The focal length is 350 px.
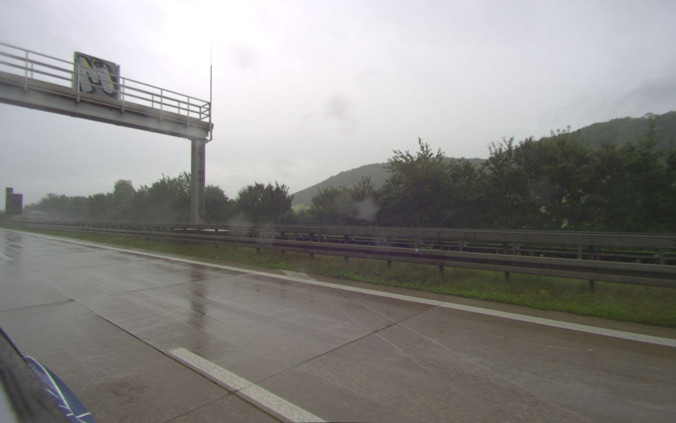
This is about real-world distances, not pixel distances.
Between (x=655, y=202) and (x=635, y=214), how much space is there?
4.21ft

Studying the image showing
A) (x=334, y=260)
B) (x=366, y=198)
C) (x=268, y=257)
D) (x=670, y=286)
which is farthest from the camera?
(x=366, y=198)

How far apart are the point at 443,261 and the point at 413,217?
27631mm

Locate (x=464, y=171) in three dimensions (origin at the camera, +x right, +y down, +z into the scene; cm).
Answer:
(1226, -349, 3267)

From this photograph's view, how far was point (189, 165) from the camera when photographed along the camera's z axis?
16793mm

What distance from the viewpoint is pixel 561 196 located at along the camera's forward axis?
89.0 feet

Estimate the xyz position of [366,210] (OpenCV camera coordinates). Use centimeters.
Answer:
(370, -1, 3856)

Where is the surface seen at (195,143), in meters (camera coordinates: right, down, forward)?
(-6.51, -3.07, 16.70)

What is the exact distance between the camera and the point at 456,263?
22.9 ft

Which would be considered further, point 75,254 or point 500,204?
point 500,204

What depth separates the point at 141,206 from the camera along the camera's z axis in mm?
78059

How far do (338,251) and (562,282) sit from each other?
4.90 meters

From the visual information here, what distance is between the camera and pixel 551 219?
27.7 metres

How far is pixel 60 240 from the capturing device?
23.1 m

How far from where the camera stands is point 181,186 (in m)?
68.7

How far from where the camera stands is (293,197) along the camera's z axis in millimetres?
49205

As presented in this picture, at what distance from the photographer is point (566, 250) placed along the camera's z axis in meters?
8.33

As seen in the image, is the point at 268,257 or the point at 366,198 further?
the point at 366,198

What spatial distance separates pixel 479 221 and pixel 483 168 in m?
5.09

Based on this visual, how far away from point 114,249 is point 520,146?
29729mm

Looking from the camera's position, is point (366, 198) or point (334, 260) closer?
point (334, 260)

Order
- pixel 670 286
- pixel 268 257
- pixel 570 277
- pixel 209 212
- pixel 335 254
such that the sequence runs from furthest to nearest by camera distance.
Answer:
pixel 209 212
pixel 268 257
pixel 335 254
pixel 570 277
pixel 670 286

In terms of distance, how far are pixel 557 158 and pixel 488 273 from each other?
909 inches
